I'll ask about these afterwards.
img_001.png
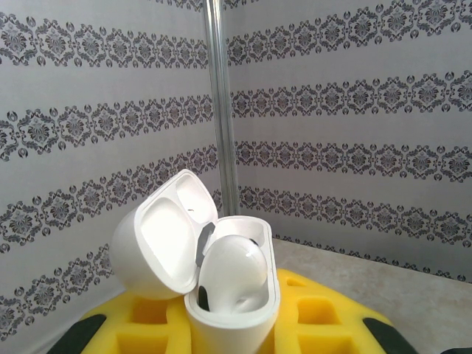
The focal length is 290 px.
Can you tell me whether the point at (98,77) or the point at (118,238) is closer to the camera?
The point at (118,238).
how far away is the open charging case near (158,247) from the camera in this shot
0.066 meters.
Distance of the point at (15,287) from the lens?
0.451 meters.
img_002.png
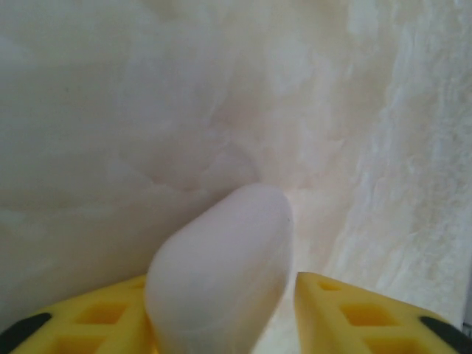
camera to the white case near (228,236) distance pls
0.071 meters.
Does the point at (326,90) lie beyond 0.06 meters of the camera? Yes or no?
Yes.
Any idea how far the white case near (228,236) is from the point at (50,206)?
0.043 meters.
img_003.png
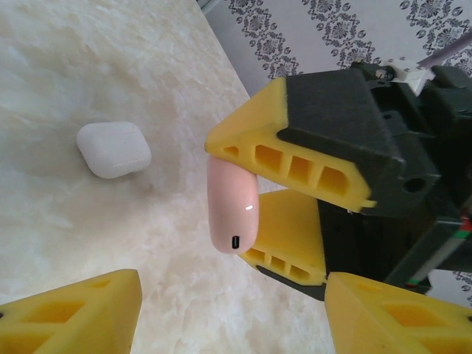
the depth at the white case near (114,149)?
0.221 meters.
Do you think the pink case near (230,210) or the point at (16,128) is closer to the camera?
The pink case near (230,210).
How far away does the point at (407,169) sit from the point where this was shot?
0.084 meters.
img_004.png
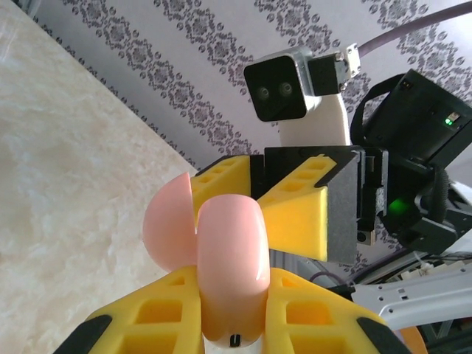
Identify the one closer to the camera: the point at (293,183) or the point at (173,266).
The point at (173,266).
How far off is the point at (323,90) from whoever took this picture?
0.183 meters.
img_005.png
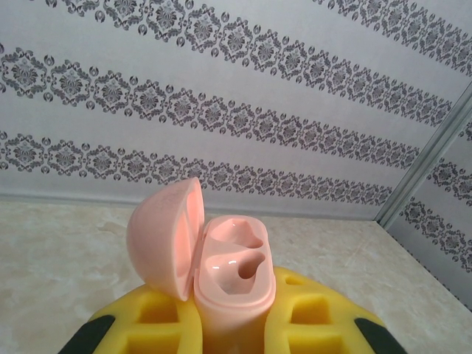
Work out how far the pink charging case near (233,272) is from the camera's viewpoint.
0.081 meters.
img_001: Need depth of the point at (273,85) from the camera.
0.712 meters.
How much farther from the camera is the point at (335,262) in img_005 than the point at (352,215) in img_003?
0.469 meters.
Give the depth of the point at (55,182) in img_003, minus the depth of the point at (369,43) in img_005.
-0.380 meters.
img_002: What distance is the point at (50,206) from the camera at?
0.068 meters.
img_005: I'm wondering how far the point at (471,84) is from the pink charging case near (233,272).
0.919 meters.
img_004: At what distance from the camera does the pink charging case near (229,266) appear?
0.072 meters.
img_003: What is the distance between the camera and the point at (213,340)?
0.240 meters.
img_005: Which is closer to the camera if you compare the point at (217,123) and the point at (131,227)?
The point at (131,227).
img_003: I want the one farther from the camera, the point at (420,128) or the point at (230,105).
The point at (230,105).
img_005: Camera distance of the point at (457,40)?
0.637 meters.
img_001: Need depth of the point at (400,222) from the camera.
0.628 meters.
